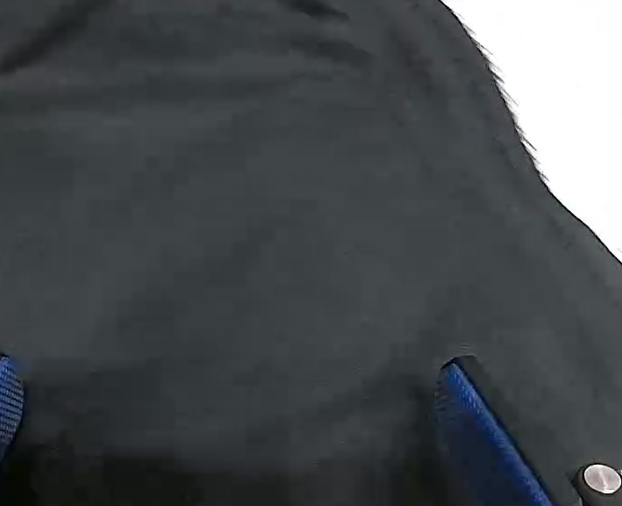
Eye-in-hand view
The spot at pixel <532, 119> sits 23.7 centimeters from the camera.
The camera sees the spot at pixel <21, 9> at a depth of 17.1 centimeters.
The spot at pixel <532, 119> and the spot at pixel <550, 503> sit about 20.1 centimeters from each other.
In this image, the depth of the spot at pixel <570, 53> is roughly 29.6 centimeters.
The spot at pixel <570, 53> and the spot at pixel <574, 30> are 4.5 centimeters apart.
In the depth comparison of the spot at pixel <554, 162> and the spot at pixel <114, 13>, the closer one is the spot at pixel <114, 13>.
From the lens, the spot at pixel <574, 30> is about 32.4 centimeters away.
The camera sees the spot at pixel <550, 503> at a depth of 7.5 centimeters.
